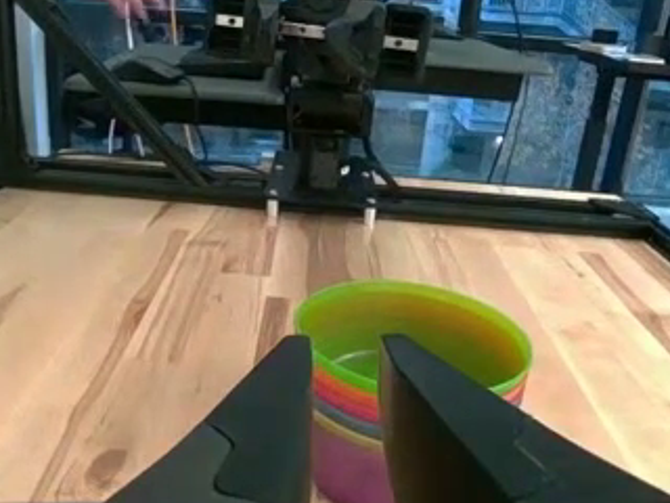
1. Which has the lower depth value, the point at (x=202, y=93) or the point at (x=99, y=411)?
the point at (x=99, y=411)
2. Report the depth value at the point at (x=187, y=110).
1.09 m
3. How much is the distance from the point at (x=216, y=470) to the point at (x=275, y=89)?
1.12 m
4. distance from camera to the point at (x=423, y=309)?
0.39 m
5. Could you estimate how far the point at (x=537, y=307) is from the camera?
0.58 m
